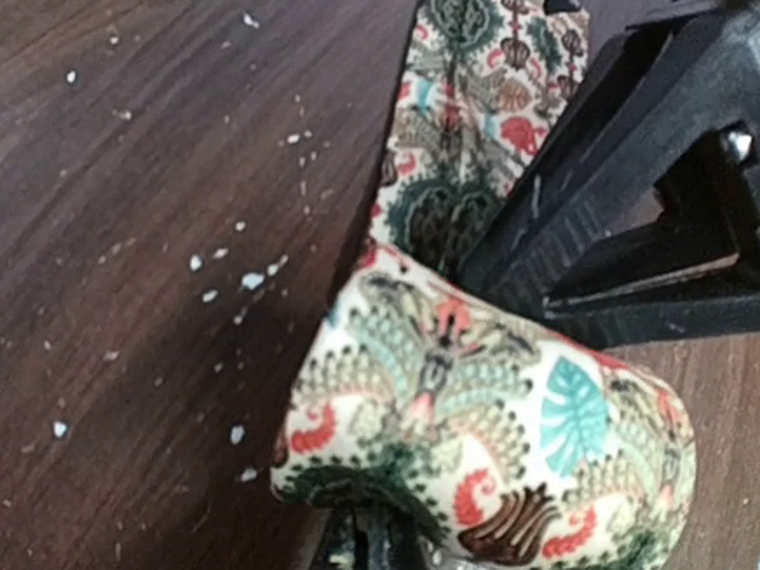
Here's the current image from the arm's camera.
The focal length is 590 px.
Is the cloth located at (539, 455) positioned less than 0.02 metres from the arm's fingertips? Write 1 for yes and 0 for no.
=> 0
